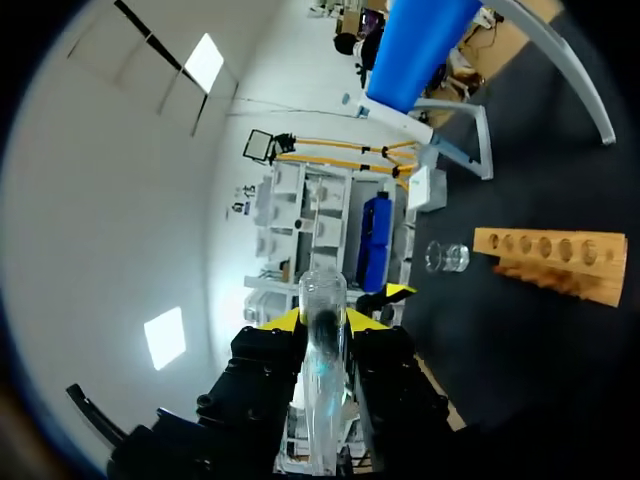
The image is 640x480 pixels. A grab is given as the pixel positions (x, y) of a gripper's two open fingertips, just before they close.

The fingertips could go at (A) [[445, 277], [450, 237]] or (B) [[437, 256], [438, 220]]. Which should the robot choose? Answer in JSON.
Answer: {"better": "A", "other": "finger_hits_object"}

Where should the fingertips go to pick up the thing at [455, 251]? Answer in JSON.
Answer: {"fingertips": [[441, 276], [445, 238]]}

